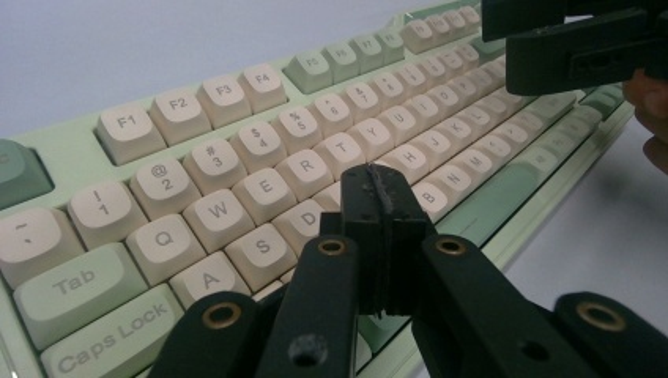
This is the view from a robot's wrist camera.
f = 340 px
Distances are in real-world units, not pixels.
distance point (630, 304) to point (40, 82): 31 cm
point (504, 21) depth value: 18 cm
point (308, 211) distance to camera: 12 cm
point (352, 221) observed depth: 8 cm
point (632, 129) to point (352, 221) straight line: 30 cm
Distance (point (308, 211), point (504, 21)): 15 cm
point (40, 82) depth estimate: 17 cm
